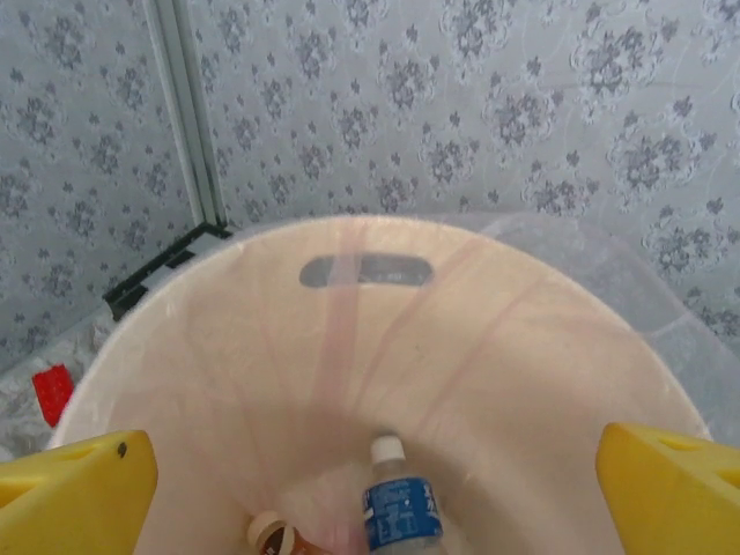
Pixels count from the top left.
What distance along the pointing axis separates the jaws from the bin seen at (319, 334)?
21.0 centimeters from the fingertips.
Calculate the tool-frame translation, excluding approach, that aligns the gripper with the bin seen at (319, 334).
Shift 3.8 centimeters to the left and 10.5 centimeters down.
